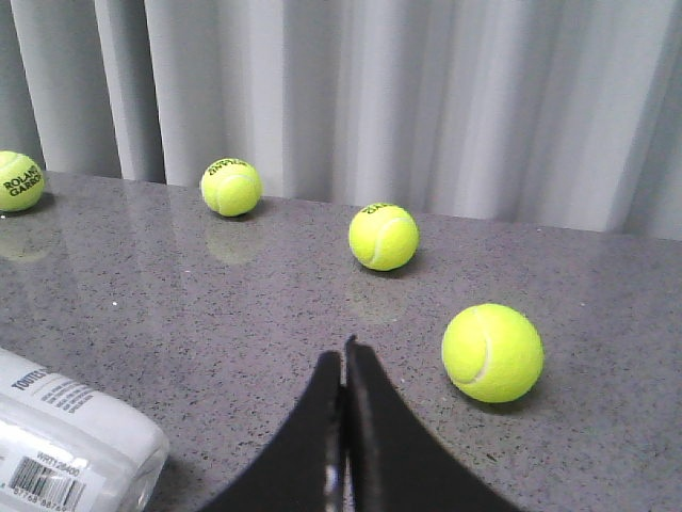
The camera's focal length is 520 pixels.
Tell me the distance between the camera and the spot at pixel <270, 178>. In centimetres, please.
The spot at pixel <270, 178> sits about 67.6 cm away.

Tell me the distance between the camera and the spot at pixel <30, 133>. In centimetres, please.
The spot at pixel <30, 133> sits about 74.8 cm away.

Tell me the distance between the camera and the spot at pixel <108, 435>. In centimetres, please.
The spot at pixel <108, 435> sits about 25.1 cm away.

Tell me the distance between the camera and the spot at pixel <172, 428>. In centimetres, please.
The spot at pixel <172, 428> sits about 34.0 cm away.

